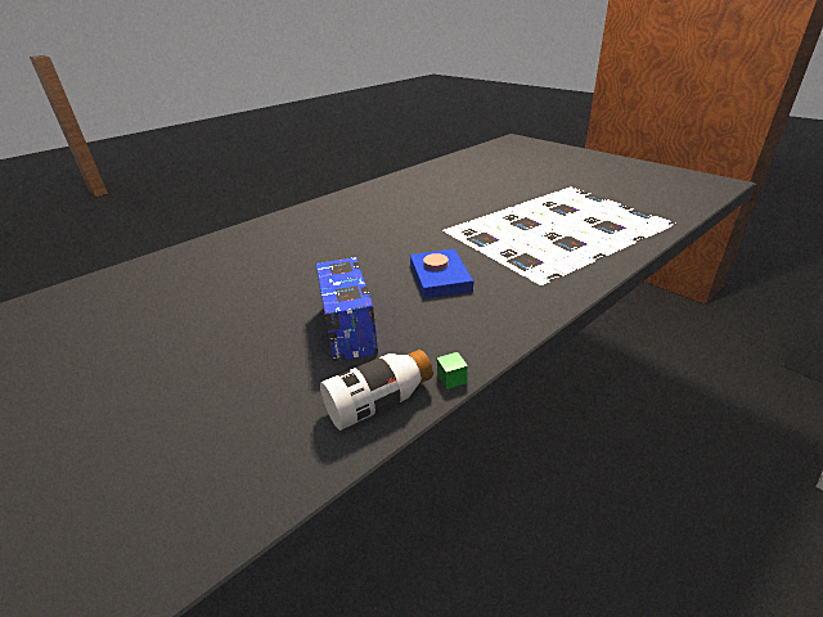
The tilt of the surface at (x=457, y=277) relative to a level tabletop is 2 deg.
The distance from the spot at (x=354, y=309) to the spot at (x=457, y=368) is 5 inches.
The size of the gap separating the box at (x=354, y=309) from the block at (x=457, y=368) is 3 inches.
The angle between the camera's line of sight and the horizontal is 34 deg.
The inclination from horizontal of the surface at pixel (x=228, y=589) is 89 deg.
